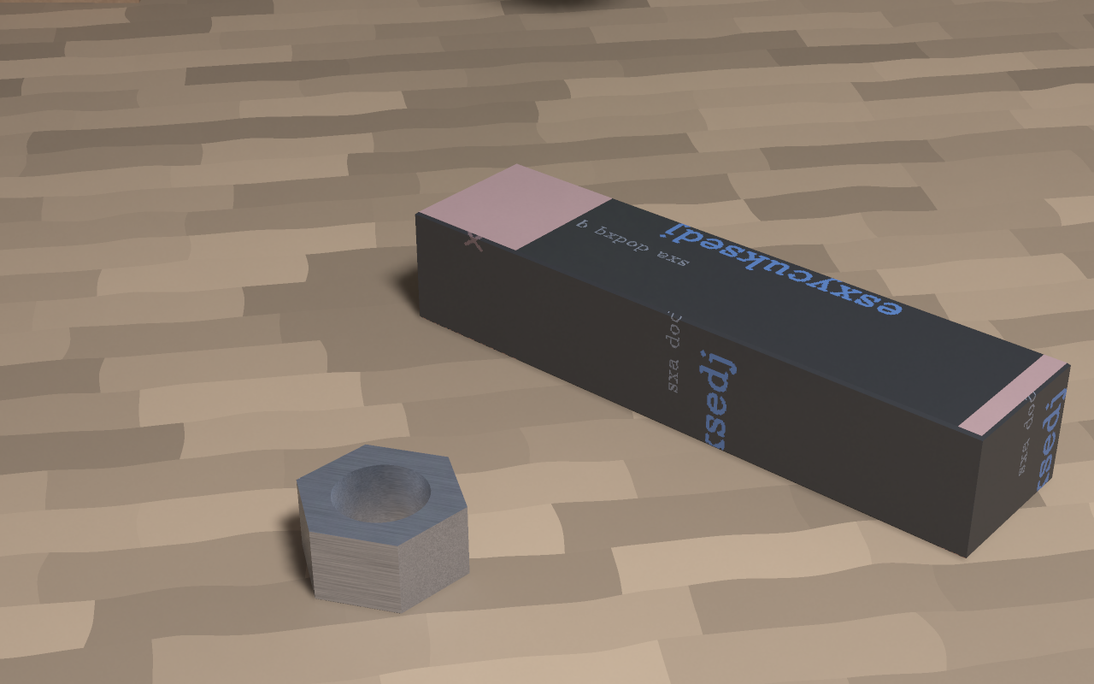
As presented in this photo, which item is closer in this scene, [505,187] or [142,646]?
[142,646]

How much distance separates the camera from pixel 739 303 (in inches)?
19.20

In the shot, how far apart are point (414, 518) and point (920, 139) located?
316 millimetres

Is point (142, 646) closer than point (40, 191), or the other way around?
point (142, 646)

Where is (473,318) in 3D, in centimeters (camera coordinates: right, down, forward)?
(-2.2, -0.7, 53.8)

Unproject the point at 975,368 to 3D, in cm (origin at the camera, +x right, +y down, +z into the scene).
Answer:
(10.9, 0.7, 45.8)

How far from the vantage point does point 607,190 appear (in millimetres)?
633

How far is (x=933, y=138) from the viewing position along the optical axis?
2.197 feet

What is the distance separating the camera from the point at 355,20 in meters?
0.781

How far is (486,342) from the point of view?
53.9 centimetres

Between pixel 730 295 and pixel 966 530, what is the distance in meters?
0.093

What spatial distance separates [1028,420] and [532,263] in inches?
5.71

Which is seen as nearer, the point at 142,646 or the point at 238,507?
the point at 142,646

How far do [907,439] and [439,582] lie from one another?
0.121 meters

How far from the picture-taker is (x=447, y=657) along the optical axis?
1.372 feet

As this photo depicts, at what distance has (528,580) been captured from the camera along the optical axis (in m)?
0.443

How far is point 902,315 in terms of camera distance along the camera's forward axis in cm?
48.2
